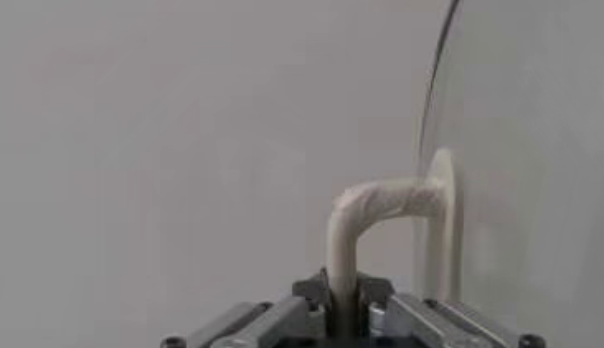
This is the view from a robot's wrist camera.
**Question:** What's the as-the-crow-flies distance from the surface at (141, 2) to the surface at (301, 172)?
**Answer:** ~26.0 centimetres

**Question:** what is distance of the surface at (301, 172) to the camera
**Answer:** ~54.5 centimetres

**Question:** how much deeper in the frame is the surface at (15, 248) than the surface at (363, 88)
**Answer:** ~9.2 centimetres

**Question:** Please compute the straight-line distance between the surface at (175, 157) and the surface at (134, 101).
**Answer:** ~7.9 centimetres

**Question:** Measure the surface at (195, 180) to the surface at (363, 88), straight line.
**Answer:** ~20.0 centimetres

